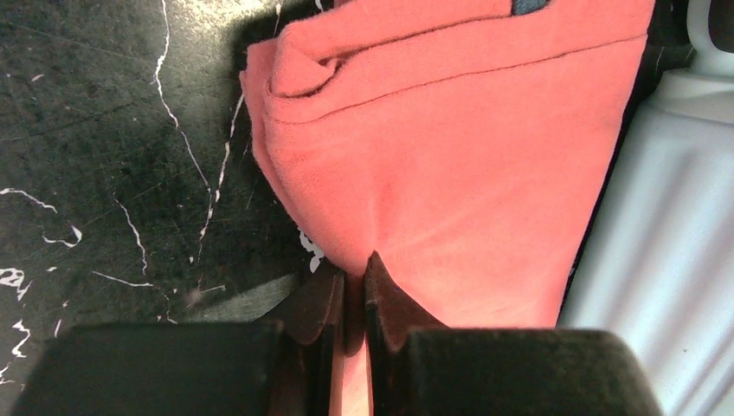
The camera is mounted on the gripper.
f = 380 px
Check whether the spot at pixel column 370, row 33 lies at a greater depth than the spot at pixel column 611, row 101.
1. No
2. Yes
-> 1. No
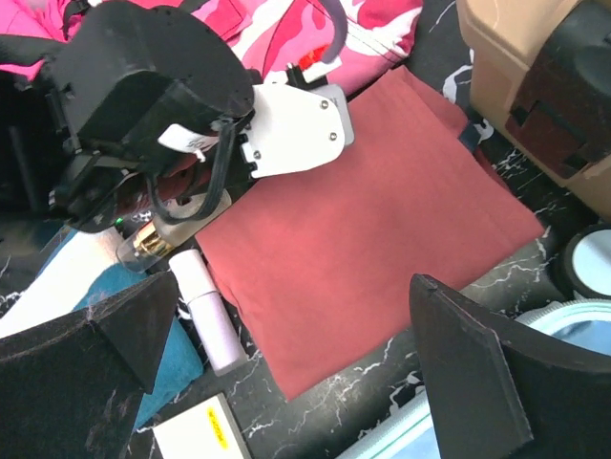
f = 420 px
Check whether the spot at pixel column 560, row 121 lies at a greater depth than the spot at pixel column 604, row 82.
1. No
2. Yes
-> 2. Yes
